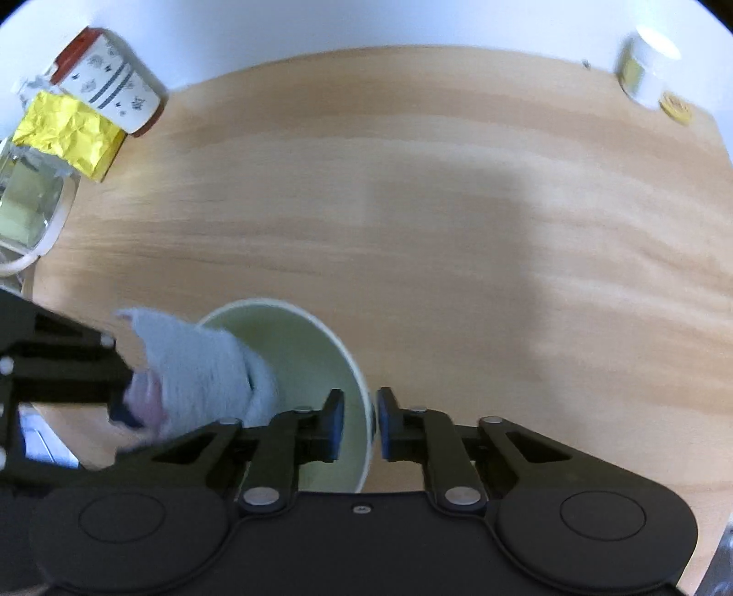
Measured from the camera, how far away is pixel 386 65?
10.07 inches

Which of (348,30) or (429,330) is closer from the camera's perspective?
(429,330)

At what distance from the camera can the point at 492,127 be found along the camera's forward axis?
217 millimetres

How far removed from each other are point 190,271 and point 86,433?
0.25 metres

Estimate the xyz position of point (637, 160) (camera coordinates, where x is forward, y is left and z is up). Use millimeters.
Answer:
(178, -209, 123)

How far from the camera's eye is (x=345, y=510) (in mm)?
53

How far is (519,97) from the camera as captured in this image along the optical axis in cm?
21.5

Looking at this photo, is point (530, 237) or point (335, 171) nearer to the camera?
point (530, 237)

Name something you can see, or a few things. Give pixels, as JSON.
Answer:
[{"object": "bowl wall", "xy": [362, 413]}]

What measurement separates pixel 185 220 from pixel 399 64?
0.25m

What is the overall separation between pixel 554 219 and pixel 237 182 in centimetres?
25.7

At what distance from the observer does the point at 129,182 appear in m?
0.33

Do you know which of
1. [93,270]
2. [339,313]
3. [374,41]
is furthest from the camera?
[93,270]

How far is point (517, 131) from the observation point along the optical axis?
21.1 centimetres

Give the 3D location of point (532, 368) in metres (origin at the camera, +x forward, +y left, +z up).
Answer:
(0.184, -0.098, -0.028)

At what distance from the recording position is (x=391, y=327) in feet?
0.69

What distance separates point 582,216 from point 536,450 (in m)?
0.18

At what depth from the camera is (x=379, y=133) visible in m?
0.24
